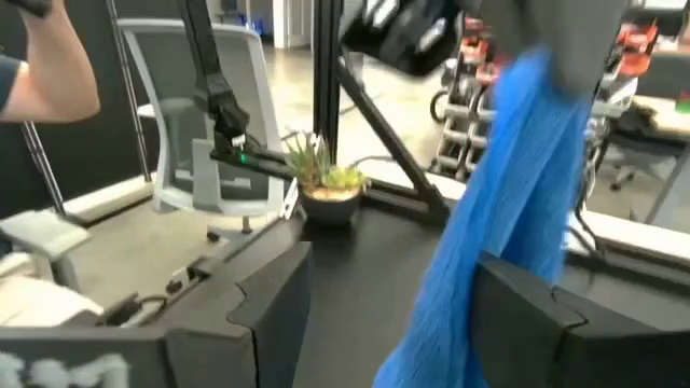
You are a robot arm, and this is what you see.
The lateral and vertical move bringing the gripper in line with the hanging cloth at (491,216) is 1.1in to the right and 0.7in up.
